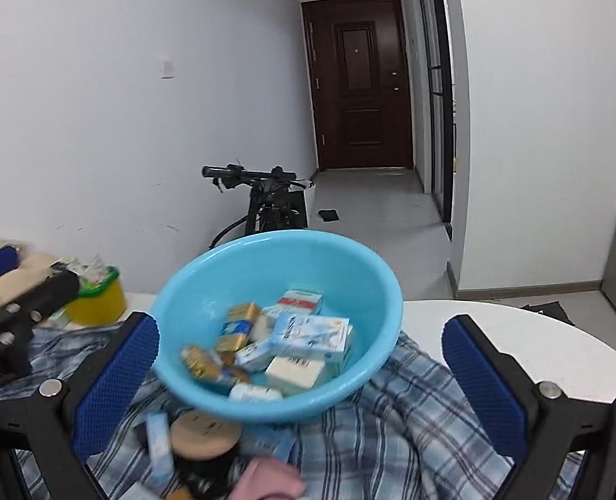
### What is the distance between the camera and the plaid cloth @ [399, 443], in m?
0.296 m

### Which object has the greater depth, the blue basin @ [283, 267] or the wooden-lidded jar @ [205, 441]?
the blue basin

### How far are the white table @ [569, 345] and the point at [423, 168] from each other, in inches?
117.6 in

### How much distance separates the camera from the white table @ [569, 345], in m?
0.382 m

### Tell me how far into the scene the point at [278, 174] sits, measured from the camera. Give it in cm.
120.5 cm

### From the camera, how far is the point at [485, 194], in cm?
133.3 cm

